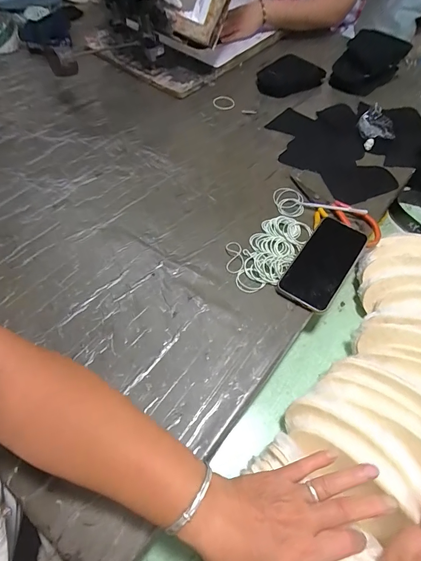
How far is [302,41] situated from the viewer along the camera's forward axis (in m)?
0.985

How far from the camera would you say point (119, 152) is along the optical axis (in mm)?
650

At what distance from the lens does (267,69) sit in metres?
0.812

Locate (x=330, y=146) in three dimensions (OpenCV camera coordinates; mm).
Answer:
(240, -269, 676)

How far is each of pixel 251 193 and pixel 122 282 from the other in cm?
27.6

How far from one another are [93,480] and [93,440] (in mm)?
33

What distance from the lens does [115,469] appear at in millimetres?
259

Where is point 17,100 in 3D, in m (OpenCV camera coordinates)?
(-0.413, -0.386, 0.735)

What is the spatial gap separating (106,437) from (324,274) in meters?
0.347

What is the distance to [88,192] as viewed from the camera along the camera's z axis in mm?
587

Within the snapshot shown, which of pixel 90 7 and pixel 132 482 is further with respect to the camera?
pixel 90 7

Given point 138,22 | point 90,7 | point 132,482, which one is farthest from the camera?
point 90,7

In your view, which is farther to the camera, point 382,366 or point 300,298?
point 300,298

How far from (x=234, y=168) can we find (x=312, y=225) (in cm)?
19.2

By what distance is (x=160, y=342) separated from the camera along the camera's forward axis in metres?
0.433

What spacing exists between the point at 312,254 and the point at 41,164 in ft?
1.667

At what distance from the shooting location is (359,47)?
784mm

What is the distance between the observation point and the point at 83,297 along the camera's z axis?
47.0cm

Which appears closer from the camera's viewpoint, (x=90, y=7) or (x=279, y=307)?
(x=279, y=307)

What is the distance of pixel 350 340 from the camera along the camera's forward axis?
49.0cm

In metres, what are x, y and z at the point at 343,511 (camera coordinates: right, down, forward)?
(0.110, 0.191, 0.275)

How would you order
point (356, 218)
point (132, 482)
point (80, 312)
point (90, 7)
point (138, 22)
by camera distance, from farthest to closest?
point (90, 7) > point (138, 22) > point (356, 218) > point (80, 312) > point (132, 482)

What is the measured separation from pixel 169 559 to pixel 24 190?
0.576 metres
